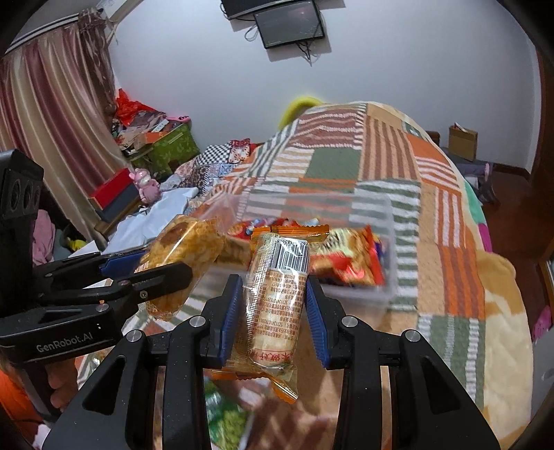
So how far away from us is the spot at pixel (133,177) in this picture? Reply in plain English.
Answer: The depth is 37.5 inches.
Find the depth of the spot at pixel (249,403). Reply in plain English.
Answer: 6.0 inches or so.
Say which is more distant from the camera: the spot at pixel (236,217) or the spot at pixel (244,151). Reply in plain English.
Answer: The spot at pixel (244,151) is deeper.
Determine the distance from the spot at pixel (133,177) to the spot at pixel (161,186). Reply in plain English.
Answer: approx 7.0 inches
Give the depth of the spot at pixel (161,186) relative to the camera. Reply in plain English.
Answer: Maybe 40.8 inches.
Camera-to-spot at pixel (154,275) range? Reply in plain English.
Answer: Approximately 4.5 inches.
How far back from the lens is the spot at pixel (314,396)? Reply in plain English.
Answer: Approximately 5.8 inches.
